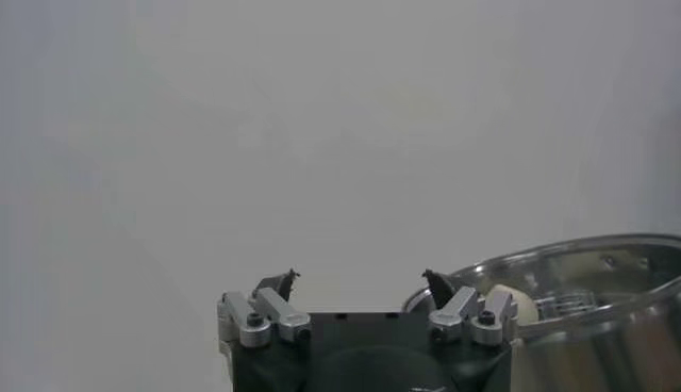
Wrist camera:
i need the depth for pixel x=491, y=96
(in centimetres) 69.4 centimetres.
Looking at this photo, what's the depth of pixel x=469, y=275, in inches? 20.1 inches.
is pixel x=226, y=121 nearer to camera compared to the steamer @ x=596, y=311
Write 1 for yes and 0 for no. 0
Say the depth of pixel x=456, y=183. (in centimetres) 67.5 centimetres.
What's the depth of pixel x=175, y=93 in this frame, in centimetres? 62.6 centimetres.
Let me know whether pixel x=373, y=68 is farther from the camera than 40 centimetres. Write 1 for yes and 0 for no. 1
